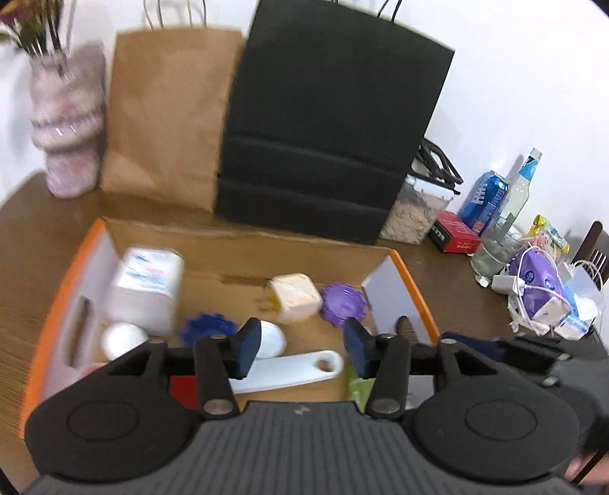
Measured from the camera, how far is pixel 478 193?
0.513 metres

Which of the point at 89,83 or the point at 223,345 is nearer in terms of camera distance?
the point at 223,345

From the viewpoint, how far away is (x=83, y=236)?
0.981ft

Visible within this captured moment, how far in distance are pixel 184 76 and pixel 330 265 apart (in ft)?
1.032

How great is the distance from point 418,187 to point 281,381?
326mm

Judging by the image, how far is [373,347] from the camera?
103 mm

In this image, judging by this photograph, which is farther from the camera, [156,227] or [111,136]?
[111,136]

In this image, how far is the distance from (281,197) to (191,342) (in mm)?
232

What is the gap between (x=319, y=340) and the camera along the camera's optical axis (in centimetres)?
29.1

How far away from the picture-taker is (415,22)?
1.002ft

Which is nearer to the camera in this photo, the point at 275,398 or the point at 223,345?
the point at 223,345

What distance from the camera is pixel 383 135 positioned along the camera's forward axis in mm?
336

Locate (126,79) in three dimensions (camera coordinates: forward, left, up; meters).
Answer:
(0.296, 0.257, 0.254)

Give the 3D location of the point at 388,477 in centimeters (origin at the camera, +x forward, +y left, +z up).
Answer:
(3.8, -1.5, -4.0)

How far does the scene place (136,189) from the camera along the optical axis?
0.380m

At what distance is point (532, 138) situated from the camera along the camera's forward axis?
0.434m

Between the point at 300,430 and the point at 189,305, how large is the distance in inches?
10.05
